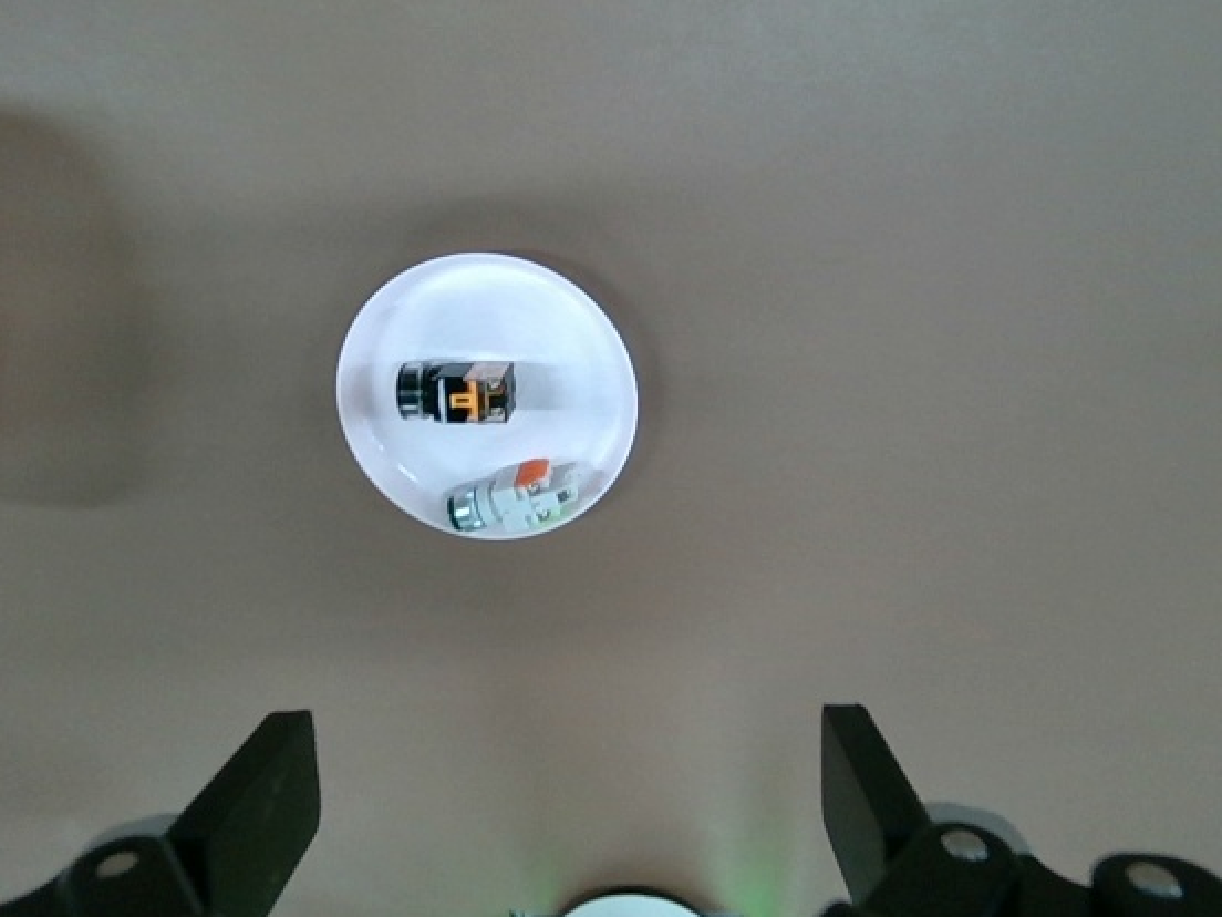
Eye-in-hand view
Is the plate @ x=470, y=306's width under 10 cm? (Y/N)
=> N.
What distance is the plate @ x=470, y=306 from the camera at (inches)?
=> 20.2 in.
